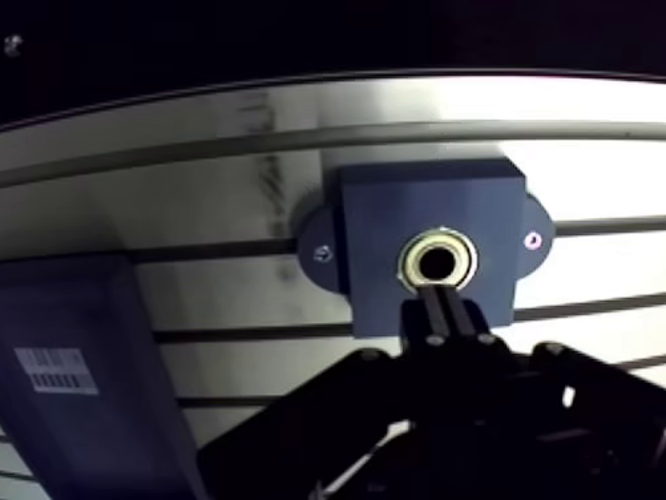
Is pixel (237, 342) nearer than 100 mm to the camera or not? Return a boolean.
false

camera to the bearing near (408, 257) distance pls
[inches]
about 8.2 in

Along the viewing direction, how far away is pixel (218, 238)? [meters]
about 0.235 m

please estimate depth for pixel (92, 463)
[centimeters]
about 31.5 cm

